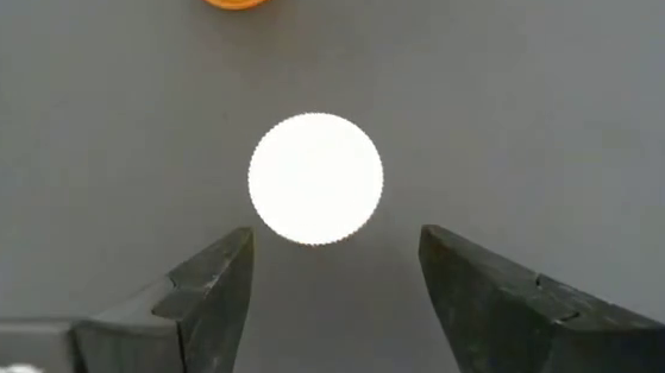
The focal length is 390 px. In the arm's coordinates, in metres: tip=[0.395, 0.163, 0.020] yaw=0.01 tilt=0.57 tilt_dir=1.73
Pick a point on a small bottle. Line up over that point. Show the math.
Small bottle: at (315, 178)
Going straight down, the gripper lands at: (336, 238)
Offset right in the image: about -0.004 m
Offset up in the image: about 0.011 m
Image right, in the arm's axes = (cos(yaw), sin(yaw)) = (cos(0.01), sin(0.01)) = (1.000, 0.010)
Image up, in the arm's axes = (-sin(yaw), cos(yaw)) = (-0.010, 1.000)
Move = offset right * image right + offset up * image up = -0.004 * (1.000, 0.010) + 0.011 * (-0.010, 1.000) = (-0.004, 0.011) m
Target = tip + move = (0.395, 0.163) + (-0.004, 0.011) = (0.391, 0.174) m
Distance to move = sqrt((-0.004)^2 + 0.011^2) = 0.012 m
Lined up before the move (within 0.02 m)? 0.012 < 0.02, so yes
